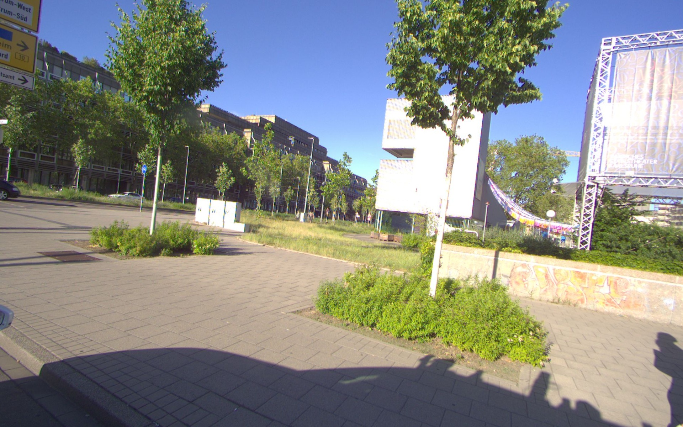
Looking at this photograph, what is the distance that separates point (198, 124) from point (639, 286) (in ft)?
34.4

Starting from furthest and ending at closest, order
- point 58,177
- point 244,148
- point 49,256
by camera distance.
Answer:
point 244,148, point 58,177, point 49,256

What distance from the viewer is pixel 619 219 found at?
46.0 feet

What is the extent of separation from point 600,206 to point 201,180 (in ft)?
224

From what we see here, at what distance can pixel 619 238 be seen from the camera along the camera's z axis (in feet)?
42.8

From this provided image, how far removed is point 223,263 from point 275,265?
118 centimetres

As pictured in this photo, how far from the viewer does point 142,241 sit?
7767 mm

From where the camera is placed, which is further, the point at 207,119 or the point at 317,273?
the point at 207,119

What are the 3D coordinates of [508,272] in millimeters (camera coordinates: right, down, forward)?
(3856, 1102, 8175)

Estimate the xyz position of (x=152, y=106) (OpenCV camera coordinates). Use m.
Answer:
(-4.72, -2.77, 8.68)

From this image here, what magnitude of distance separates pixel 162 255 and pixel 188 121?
332 cm

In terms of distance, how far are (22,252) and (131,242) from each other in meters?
1.83

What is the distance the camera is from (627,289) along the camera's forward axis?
23.3 ft

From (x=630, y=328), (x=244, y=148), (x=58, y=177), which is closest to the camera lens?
(x=630, y=328)

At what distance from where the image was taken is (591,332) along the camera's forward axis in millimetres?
5612

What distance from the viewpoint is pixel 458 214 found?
3192cm

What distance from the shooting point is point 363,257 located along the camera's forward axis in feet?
35.5

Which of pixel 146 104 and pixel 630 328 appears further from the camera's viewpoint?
pixel 146 104

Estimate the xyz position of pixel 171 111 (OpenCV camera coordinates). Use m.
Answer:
(-4.37, -2.74, 8.93)

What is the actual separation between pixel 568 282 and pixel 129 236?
9.61 m

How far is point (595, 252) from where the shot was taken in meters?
11.9

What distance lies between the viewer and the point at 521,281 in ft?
26.4

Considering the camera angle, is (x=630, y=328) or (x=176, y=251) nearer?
(x=630, y=328)
